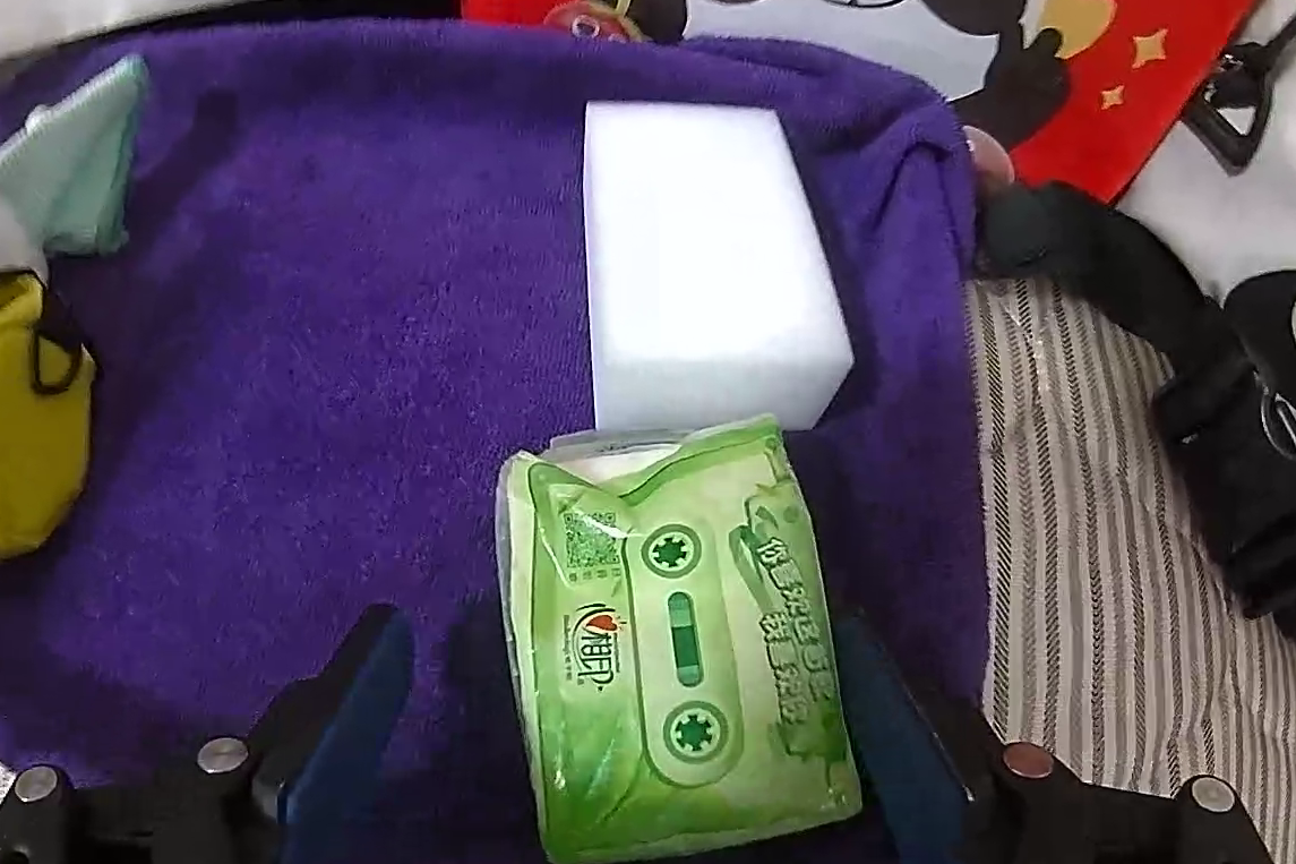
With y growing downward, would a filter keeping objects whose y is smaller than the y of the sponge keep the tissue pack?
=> no
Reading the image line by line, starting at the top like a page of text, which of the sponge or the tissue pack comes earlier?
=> the sponge
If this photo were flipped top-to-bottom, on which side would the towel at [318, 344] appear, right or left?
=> left
